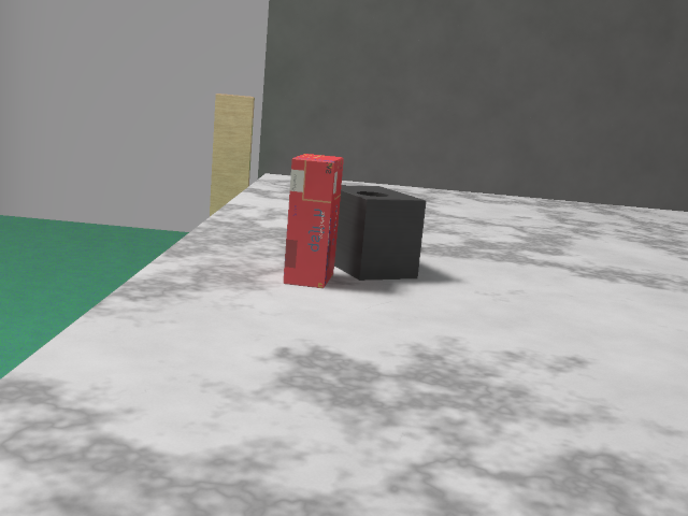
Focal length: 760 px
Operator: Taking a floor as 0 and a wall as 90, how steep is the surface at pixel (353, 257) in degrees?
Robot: 90
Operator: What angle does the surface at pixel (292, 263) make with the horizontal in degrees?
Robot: 90
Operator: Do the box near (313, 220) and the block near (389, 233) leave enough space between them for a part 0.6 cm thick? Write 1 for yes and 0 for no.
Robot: 1
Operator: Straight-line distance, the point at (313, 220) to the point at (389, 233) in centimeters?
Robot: 7.0
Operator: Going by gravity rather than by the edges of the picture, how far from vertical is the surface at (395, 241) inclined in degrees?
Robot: 0
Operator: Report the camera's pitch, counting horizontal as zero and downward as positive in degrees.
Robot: 12
